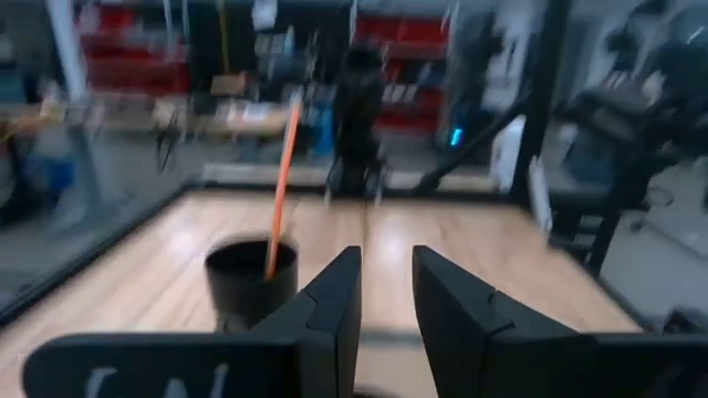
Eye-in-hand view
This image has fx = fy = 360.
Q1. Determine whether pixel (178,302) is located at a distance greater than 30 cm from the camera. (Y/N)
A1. Y

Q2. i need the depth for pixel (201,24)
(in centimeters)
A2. around 453.7 cm

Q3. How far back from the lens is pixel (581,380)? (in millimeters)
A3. around 38 mm

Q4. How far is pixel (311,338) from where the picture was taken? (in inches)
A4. around 2.2 in

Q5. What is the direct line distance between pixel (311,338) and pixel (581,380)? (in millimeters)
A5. around 35 mm

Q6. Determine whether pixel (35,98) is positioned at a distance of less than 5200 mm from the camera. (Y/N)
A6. Y

